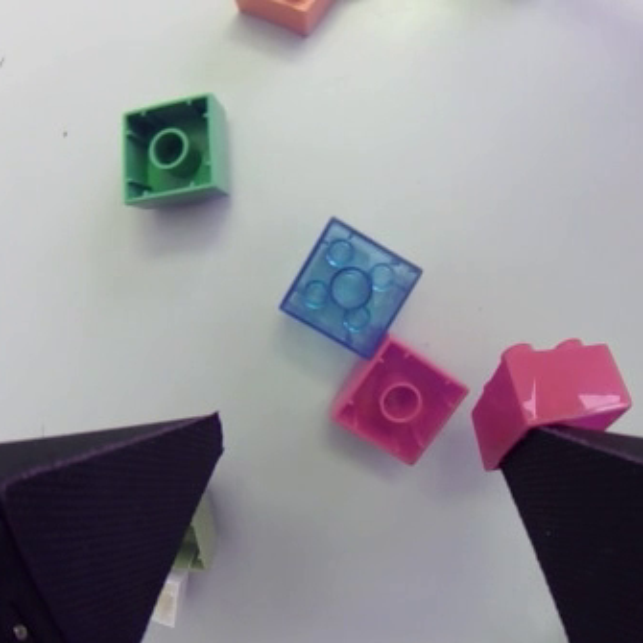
At what distance from the camera does the blue brick at x=356, y=281 appear (centimeters)?
=> 12.7 centimetres
Please check if the blue brick at x=356, y=281's width goes beyond 2 centimetres. (yes/no)
=> Yes
